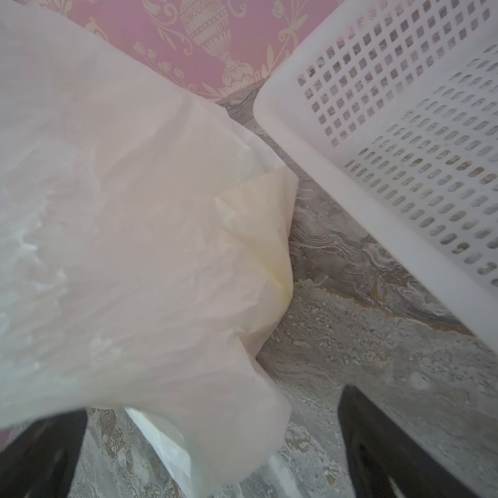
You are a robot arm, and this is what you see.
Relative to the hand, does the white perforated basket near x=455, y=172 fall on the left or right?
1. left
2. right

2

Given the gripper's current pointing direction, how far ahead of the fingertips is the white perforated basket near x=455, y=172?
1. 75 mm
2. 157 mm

2

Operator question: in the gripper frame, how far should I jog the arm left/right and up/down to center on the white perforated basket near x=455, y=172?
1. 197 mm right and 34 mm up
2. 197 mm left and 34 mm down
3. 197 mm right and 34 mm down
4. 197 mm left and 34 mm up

1

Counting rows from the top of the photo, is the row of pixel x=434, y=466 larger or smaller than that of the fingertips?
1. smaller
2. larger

2

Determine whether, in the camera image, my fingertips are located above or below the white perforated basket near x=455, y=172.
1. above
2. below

2

